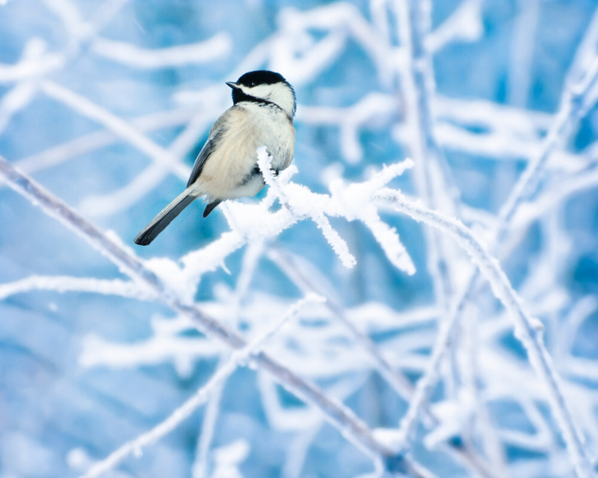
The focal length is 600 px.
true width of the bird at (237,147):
4.1 centimeters
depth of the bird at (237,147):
30.5 centimeters
